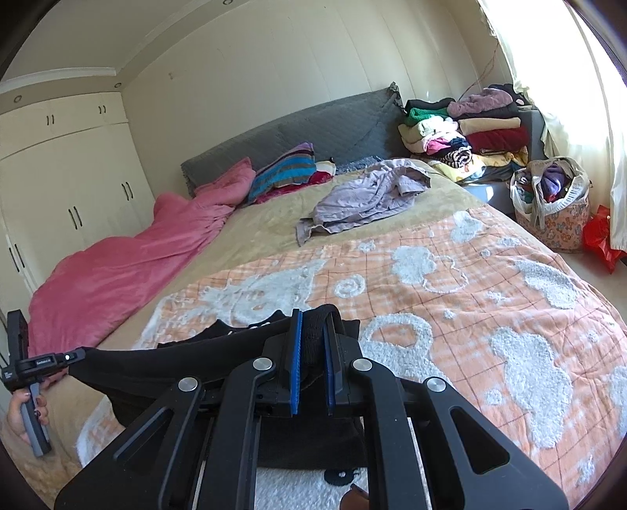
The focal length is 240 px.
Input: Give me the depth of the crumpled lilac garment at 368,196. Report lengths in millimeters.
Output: 765 mm.
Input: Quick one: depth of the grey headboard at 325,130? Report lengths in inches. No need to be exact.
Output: I'd say 69 in.
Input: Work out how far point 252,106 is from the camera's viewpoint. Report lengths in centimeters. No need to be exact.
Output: About 191 cm.
